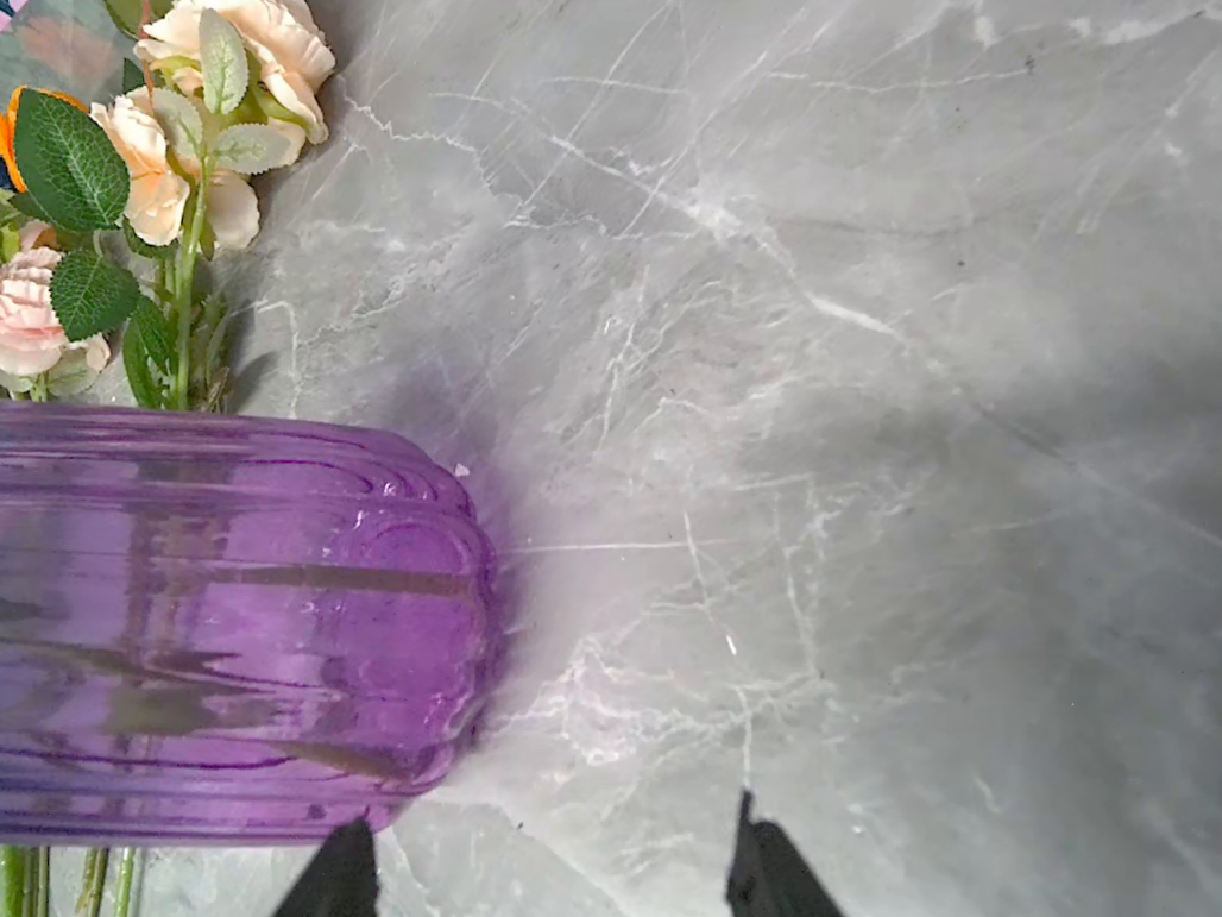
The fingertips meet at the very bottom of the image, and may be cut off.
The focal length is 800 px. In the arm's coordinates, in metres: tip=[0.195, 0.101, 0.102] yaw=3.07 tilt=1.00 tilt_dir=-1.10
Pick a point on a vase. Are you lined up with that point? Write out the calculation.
Vase: pixel (150, 651)
Where the gripper would land if lowered straight down: (828, 797)
Gap right in the picture ≈ -0.115 m
Gap up in the picture ≈ 0.028 m
Picture right, in the arm's axes = (cos(yaw), sin(yaw)) = (cos(3.07), sin(3.07)) = (-0.997, 0.072)
Picture up, in the arm's axes = (-sin(yaw), cos(yaw)) = (-0.072, -0.997)
Move = gap right × picture right + gap up × picture up = -0.115 × (-0.997, 0.072) + 0.028 × (-0.072, -0.997) = (0.113, -0.036) m
Target = tip + move = (0.195, 0.101) + (0.113, -0.036) = (0.308, 0.065) m
Distance to move = √(0.113² + (-0.036)²) = 0.119 m
Lined up (within 0.02 m)? 0.119 ≥ 0.02, so no
